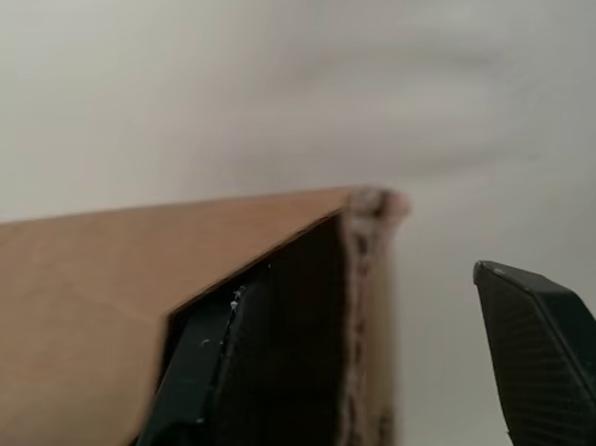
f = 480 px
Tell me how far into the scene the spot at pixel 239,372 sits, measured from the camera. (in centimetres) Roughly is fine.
Roughly 7 centimetres

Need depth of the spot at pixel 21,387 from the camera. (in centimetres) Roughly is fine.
Roughly 7 centimetres

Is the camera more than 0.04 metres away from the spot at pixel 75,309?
Yes

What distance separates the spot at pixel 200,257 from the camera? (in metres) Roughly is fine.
Roughly 0.08 metres

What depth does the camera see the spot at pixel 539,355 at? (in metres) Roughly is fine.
Roughly 0.07 metres

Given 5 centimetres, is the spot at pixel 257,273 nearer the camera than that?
No

